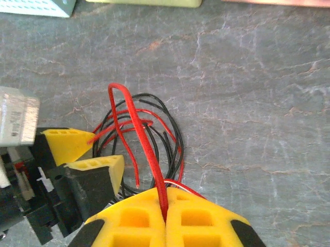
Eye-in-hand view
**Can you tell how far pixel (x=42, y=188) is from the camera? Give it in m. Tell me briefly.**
Approximately 0.183 m.

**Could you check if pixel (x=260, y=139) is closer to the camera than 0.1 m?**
No.

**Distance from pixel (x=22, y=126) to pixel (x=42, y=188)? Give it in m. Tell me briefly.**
Looks like 0.061 m.

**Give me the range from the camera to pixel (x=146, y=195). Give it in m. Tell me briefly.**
0.082 m or so.

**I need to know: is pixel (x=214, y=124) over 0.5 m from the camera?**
No.

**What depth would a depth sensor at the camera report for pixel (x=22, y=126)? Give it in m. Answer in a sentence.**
That's 0.160 m.

